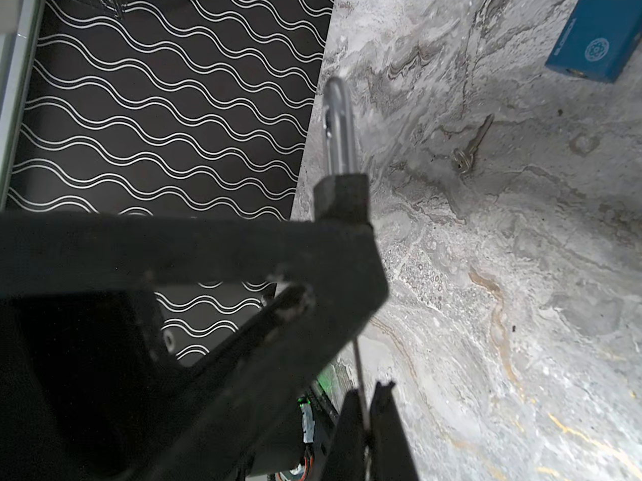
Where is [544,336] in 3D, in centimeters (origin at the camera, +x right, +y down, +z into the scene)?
(11.4, 4.6, 16.2)

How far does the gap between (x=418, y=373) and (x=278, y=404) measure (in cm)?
20.7

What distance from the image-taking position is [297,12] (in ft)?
1.978

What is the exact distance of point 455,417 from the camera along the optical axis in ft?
0.689

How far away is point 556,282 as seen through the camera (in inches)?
6.28

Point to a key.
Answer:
[361,374]

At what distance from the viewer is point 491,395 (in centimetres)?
18.8

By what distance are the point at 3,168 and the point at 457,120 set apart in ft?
1.843

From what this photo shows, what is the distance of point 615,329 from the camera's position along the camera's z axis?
0.438 feet

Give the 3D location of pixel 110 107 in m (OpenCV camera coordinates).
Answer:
(-0.306, -0.187, 0.535)

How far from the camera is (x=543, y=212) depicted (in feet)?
0.554

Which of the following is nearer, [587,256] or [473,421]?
[587,256]

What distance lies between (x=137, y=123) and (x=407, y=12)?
0.431 metres

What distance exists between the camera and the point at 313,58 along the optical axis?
627mm

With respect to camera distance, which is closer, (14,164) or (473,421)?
(473,421)

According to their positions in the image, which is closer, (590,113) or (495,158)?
(590,113)

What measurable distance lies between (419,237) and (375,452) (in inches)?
8.26

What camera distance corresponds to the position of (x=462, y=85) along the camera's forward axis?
239 millimetres
